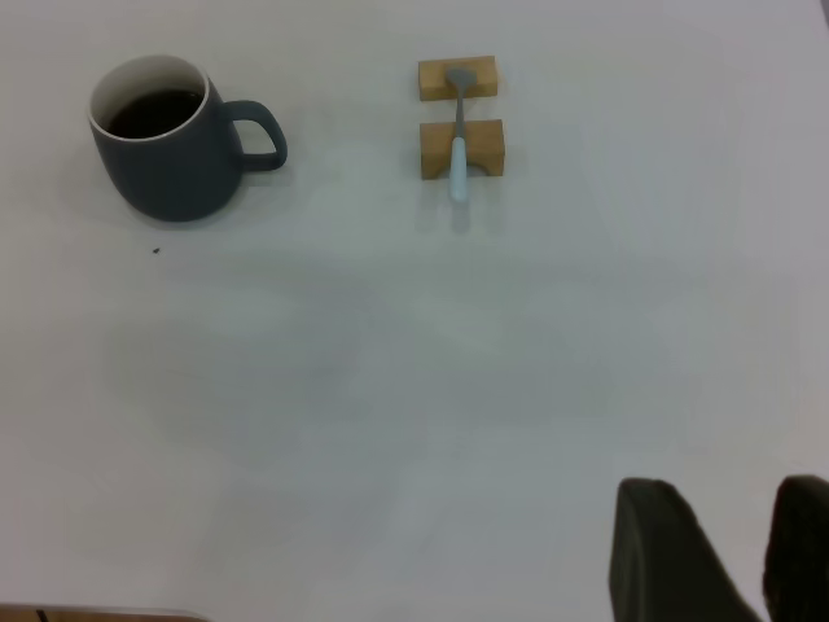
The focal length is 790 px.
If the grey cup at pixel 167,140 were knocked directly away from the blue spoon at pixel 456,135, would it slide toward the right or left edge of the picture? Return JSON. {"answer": "left"}
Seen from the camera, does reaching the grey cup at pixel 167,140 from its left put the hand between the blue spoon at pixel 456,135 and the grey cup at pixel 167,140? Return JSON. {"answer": "no"}
